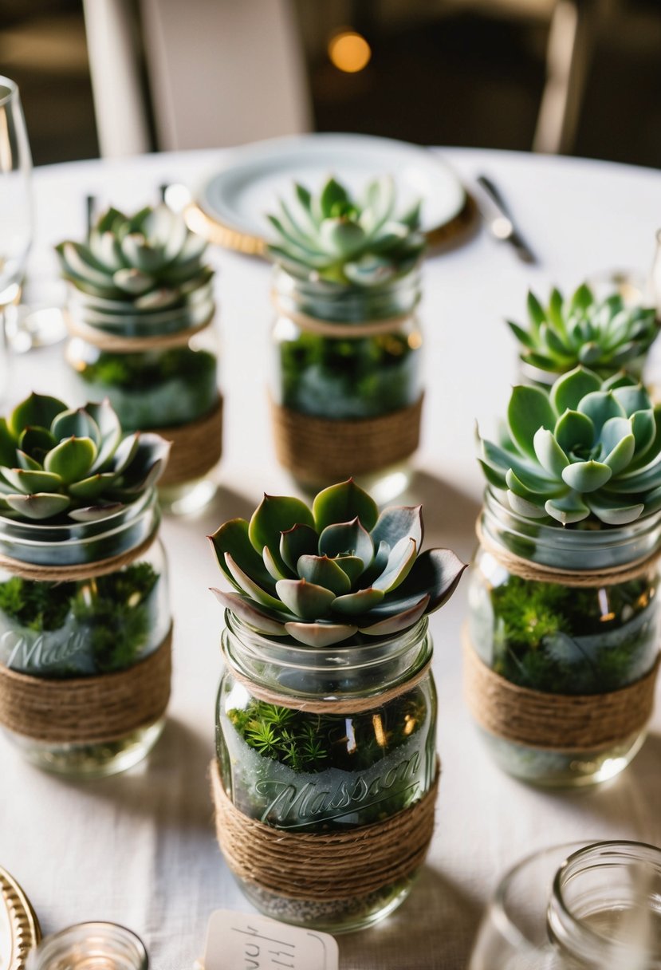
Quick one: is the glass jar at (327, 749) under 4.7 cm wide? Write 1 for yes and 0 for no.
0
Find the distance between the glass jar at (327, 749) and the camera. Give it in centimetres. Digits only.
74.6
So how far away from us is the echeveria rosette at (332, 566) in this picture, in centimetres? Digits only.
72.5
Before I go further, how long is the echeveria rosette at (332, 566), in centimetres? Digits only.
10.5
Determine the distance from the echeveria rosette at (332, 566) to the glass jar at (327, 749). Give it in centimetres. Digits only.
8.3
